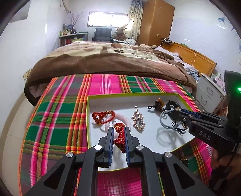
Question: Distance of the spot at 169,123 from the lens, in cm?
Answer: Around 21 centimetres.

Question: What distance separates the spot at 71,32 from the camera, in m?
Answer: It's about 1.65 metres away.

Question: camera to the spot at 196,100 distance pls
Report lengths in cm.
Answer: About 83 centimetres from the camera.

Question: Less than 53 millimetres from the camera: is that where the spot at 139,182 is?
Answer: No.

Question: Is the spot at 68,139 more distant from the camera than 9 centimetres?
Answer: Yes.

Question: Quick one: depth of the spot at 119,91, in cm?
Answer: Roughly 27 centimetres from the viewpoint.

